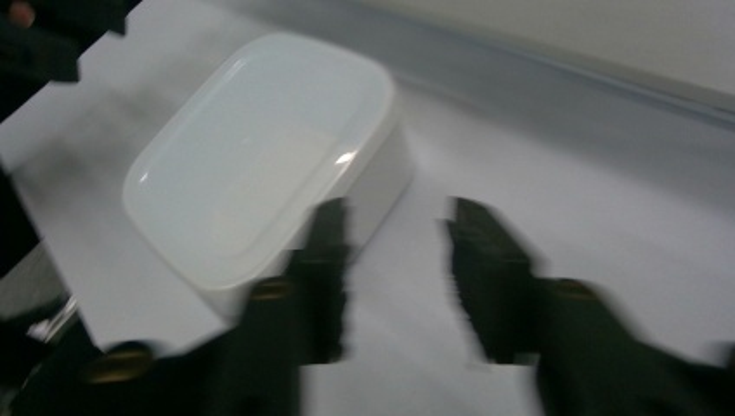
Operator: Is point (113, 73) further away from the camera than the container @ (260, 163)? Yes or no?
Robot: Yes.
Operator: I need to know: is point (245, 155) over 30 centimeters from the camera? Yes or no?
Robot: No.
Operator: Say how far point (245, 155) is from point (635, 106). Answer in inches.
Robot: 8 inches.
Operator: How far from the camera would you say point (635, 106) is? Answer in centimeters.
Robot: 19 centimeters.
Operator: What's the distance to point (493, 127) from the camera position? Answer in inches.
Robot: 8 inches.
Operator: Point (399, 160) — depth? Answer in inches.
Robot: 8 inches.
